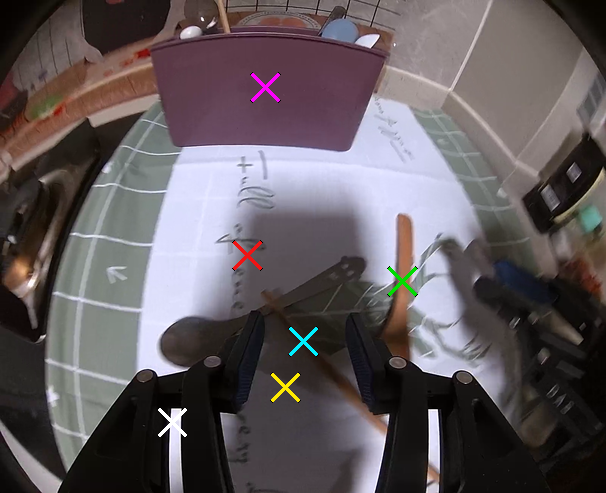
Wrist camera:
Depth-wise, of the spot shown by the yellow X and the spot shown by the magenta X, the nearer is the spot shown by the yellow X.
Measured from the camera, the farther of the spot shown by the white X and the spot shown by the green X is the spot shown by the green X.
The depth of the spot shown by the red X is 5.7 in.
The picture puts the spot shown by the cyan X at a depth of 5.0 in.
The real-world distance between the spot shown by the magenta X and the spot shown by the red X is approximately 5.1 in.
